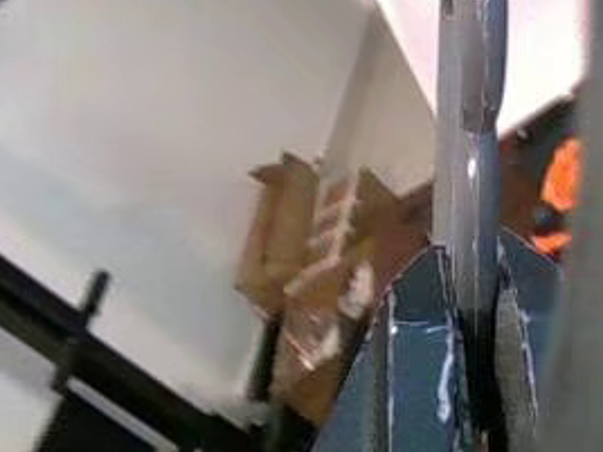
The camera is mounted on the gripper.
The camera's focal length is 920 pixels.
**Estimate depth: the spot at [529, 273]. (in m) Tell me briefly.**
The spot at [529, 273] sits about 0.093 metres away.

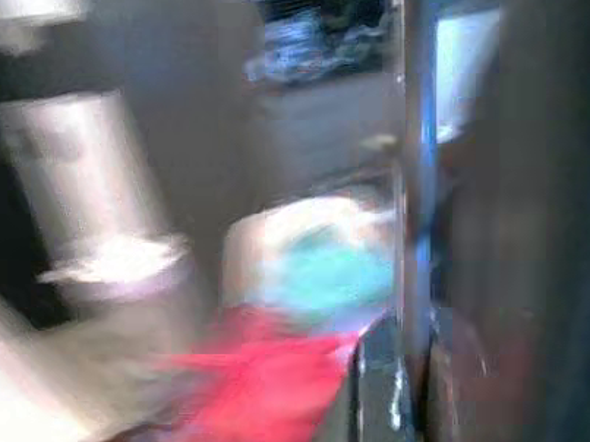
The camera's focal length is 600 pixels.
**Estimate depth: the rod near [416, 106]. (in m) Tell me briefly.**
The rod near [416, 106] sits about 0.087 metres away.

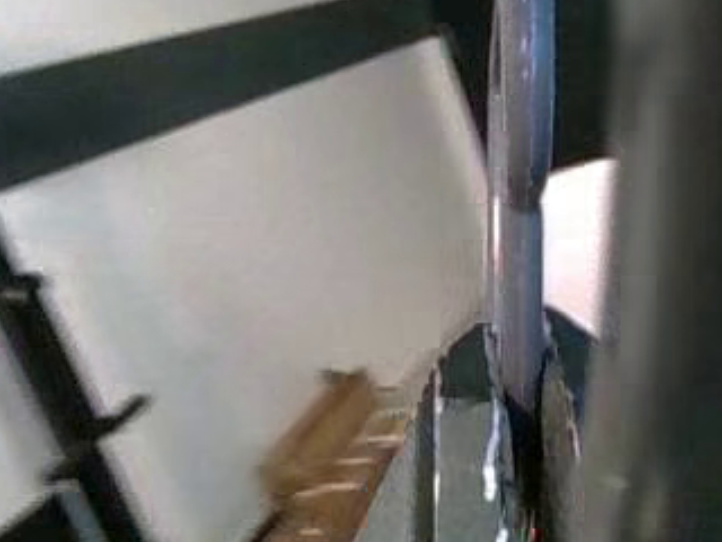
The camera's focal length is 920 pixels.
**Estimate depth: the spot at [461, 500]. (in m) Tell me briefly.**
The spot at [461, 500] sits about 0.079 metres away.

